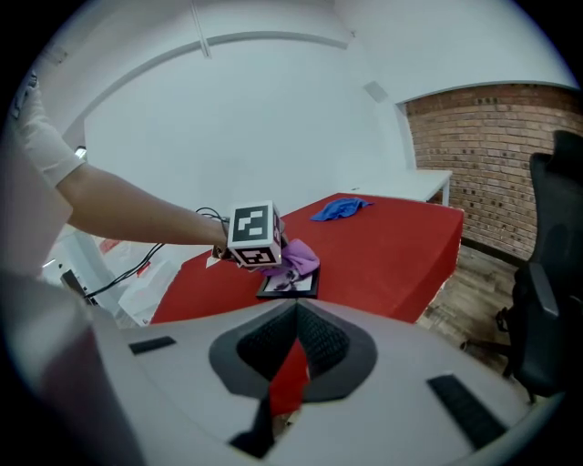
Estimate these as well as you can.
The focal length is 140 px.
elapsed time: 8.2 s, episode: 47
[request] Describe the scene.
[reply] A person's arm reaches in from the left, with a cube bearing black and white marker patterns near the wrist, over a table with a red covering. Two cloths lie on the table, one purple and one blue. Behind are white walls, a brick section and a black office chair on the right.
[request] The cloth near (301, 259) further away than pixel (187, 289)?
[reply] No
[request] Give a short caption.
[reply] Arm with marker cube reaching over a red table
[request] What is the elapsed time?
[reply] 8.2 s
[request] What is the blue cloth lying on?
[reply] The red-covered table
